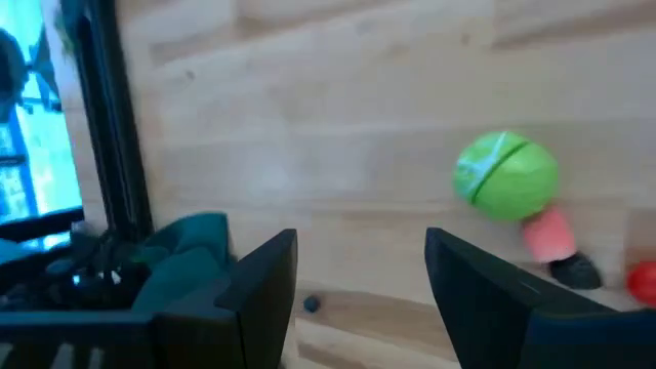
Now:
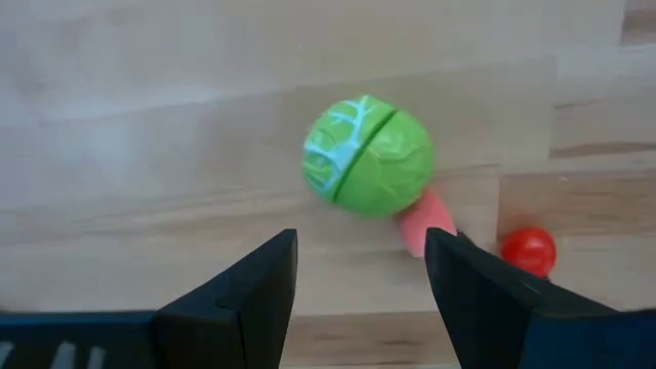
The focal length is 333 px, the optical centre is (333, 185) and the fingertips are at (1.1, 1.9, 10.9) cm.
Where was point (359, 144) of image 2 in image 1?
[496, 161]
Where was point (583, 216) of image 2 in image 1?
out of view
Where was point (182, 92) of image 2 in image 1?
[374, 124]
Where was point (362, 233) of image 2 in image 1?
[492, 236]
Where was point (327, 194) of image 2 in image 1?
[468, 195]
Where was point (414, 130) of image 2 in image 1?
[540, 156]
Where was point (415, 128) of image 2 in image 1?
[542, 155]
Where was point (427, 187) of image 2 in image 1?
[551, 204]
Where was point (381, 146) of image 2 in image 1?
[513, 163]
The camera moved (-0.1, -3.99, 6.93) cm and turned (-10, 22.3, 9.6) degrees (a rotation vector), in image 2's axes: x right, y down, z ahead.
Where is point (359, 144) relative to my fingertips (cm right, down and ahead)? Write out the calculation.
Same point in image 1: (496, 161)
Lens distortion: small
Corrected for the turn = (496, 161) rotated by (10, -22.3, -9.6) degrees = (348, 91)
Shift in y = 91 - 144 = -53 px
Pixels from centre = 91 - 185 = -94 px
Depth = (focal length * move down - pixels from centre * move ahead) / shift = (333 * (-3.99) - (-94) * 6.93) / (-53) = (-1328.67 - (-651.42)) / (-53) = -677.25 / (-53) = 12.8 cm
Right of the camera = (x - centre x) * depth / focal length = (359 - 333) * 12.8 / 333 = 1.0 cm
Down from the camera = (y - centre y) * depth / focal length = (144 - 185) * 12.8 / 333 = -1.6 cm
From the fingertips = (right, down, depth) - fingertips = (1.0, -1.6, 12.8) - (1.1, 1.9, 10.9) = (-0.1, -3.5, 1.9) cm
Between the fingers? no
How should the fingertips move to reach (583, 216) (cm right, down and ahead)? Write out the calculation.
Same point in image 1: out of view, so can't triangulate
Depth: about 16.3 cm
Right of the camera: about 12.4 cm
Down from the camera: about 1.6 cm
From the fingertips = (right, down, depth) - fingertips = (12.4, 1.6, 16.3) - (1.1, 1.9, 10.9) = (11.3, -0.3, 5.4) cm
Between the fingers? no
